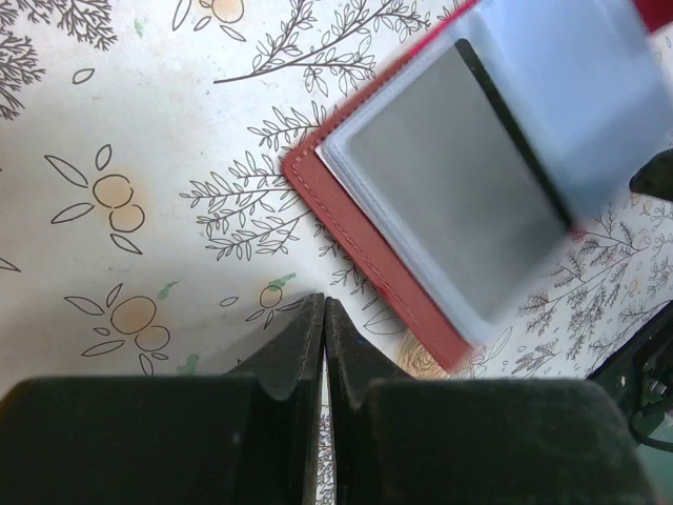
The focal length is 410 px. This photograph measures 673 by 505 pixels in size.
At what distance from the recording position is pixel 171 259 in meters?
0.122

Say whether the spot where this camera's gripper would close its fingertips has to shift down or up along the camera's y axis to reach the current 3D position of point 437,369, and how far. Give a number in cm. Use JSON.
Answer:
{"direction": "down", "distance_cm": 3.6}

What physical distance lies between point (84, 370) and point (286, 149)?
8.9 cm

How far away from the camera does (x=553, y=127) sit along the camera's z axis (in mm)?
166

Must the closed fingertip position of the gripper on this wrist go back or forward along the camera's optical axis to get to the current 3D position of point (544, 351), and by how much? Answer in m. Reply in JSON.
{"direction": "forward", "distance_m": 0.089}

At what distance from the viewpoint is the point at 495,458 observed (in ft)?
0.098

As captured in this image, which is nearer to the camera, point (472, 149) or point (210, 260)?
point (210, 260)

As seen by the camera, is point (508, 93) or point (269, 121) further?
point (508, 93)

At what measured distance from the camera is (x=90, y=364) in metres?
0.119

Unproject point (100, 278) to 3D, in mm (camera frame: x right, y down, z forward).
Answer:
(-64, 6, 114)

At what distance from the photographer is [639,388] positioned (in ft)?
1.043

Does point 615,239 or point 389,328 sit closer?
point 389,328

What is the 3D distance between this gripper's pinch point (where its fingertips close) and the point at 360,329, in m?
0.024

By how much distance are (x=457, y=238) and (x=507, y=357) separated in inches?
3.86

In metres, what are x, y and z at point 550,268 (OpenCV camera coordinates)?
(0.117, 0.007, 0.217)

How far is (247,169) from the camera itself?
0.125m

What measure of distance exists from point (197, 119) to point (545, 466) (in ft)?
0.370

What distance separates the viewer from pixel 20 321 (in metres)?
0.108

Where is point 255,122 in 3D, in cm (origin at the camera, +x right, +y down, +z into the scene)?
(-2.2, -3.9, 12.2)

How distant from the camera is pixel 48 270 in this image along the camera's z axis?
0.108 metres

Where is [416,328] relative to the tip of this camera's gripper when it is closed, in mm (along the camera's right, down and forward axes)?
(36, 10, 12)

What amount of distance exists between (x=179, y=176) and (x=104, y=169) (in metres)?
0.019

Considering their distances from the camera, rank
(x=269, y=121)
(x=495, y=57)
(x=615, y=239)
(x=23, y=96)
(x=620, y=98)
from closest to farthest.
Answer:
1. (x=23, y=96)
2. (x=269, y=121)
3. (x=495, y=57)
4. (x=620, y=98)
5. (x=615, y=239)

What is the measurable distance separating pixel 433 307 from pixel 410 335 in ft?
0.079

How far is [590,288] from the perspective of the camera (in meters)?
0.243

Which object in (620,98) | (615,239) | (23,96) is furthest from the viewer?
(615,239)

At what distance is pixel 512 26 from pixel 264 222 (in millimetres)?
118
